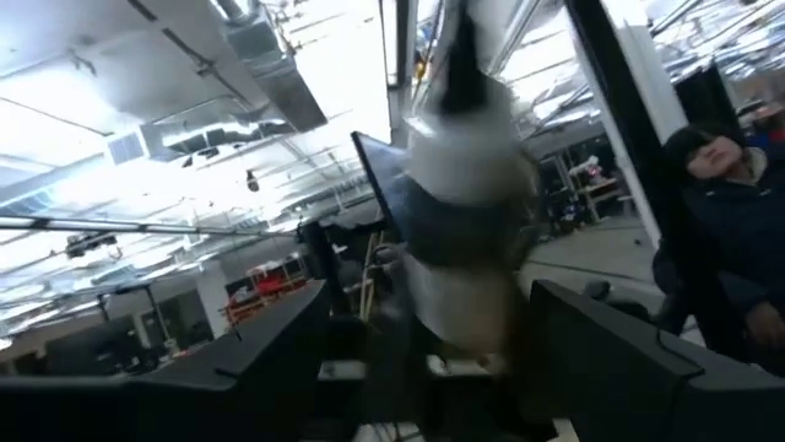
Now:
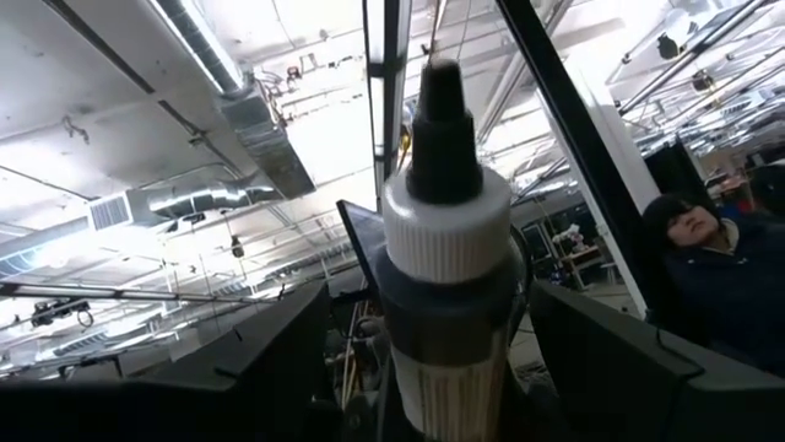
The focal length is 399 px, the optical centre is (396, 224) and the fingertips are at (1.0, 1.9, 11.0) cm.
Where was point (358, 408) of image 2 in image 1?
[378, 324]
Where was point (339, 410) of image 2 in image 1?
[360, 322]
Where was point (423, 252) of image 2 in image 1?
[446, 172]
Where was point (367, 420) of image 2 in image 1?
[387, 332]
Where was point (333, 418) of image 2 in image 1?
[355, 332]
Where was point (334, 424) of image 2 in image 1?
[356, 337]
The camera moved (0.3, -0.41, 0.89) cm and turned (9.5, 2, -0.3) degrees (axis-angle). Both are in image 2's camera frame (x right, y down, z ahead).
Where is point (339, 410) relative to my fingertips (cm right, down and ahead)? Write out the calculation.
Same point in image 1: (360, 322)
Lens distortion: small, but the point shifts too little to triangulate reliably
Depth by eye ~ 20.8 cm
Right of the camera = (x - centre x) * depth / focal length = (339 - 396) * 20.8 / 399 = -3.0 cm
Down from the camera = (y - centre y) * depth / focal length = (410 - 224) * 20.8 / 399 = 9.7 cm
Offset = (right, down, depth) - fingertips = (-3.0, 9.7, 20.8) - (1.0, 1.9, 11.0) = (-4.0, 7.8, 9.8) cm
Between the fingers? no
